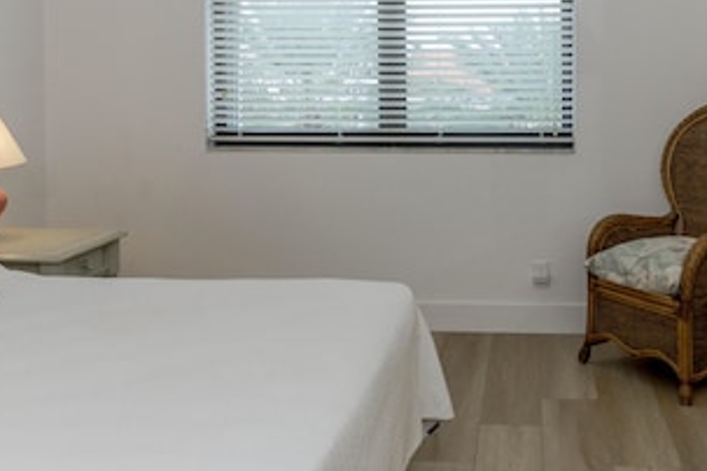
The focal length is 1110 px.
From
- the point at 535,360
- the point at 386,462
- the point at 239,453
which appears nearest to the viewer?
the point at 239,453

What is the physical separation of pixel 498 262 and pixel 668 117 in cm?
104

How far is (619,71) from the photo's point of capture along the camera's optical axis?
17.0ft

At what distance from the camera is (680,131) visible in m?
4.92

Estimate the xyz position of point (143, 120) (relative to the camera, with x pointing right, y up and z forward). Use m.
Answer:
(-1.04, 0.57, 5.42)

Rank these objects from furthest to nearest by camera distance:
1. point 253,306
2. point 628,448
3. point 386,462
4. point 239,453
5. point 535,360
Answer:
point 535,360 > point 628,448 > point 253,306 > point 386,462 > point 239,453

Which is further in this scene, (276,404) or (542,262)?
(542,262)

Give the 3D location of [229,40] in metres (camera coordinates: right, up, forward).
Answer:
(-0.61, 0.96, 5.39)

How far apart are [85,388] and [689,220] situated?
3233 millimetres

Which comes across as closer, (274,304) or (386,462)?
(386,462)

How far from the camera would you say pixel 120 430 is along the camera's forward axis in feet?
6.92

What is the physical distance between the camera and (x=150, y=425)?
2.13 metres

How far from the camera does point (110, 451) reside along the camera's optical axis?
6.51 ft

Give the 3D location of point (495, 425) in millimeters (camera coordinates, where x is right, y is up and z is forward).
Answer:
(502, -670, 3984)

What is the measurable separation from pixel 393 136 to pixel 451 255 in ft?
2.10

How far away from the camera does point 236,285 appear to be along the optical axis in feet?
11.4

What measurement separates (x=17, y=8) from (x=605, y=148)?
2841mm

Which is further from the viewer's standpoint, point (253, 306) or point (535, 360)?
point (535, 360)

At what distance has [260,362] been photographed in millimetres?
2597

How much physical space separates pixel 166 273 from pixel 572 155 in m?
2.06

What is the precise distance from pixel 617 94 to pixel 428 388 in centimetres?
237

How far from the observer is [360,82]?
535 cm

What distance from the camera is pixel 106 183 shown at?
5.47 meters
